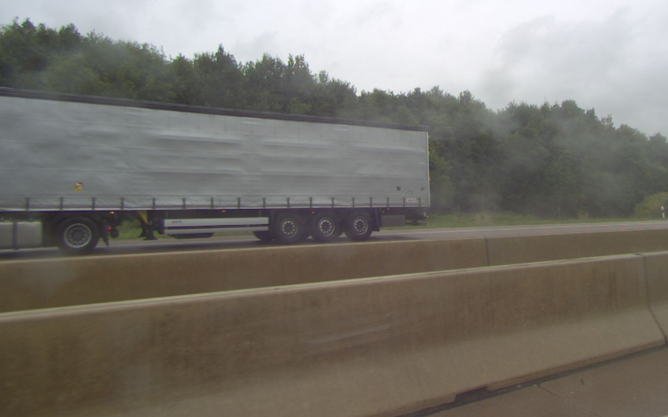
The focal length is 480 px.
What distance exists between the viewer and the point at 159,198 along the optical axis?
13895 millimetres

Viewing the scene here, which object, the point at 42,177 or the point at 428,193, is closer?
the point at 42,177

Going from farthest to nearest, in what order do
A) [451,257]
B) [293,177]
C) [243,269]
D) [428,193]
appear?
[428,193], [293,177], [451,257], [243,269]

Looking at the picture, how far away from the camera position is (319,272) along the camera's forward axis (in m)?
5.52

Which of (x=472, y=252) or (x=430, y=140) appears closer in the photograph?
(x=472, y=252)

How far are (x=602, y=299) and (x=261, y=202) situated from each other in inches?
475

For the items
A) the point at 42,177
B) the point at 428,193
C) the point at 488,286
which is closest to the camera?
the point at 488,286

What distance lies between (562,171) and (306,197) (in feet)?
172

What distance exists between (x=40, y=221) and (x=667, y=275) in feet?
44.0

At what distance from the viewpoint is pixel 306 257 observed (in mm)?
5454

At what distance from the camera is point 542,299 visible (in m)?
3.90

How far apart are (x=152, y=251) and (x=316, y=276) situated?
1.74 m

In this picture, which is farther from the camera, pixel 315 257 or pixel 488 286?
pixel 315 257

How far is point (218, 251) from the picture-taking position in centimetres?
502

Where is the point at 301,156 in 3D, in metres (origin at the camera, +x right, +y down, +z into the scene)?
(-1.04, -1.64, 15.86)

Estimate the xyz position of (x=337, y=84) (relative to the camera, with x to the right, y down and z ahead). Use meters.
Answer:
(0.47, -16.53, 66.10)

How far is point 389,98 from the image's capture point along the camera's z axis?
7057cm

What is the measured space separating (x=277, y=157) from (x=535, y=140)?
54.1m

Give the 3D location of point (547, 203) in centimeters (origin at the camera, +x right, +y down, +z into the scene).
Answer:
(2703, -61, 5931)

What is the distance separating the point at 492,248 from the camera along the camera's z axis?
6738mm

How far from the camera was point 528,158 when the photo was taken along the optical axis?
59.8 meters

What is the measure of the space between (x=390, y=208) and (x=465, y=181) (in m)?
3.13

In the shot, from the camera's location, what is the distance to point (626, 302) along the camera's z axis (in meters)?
4.40
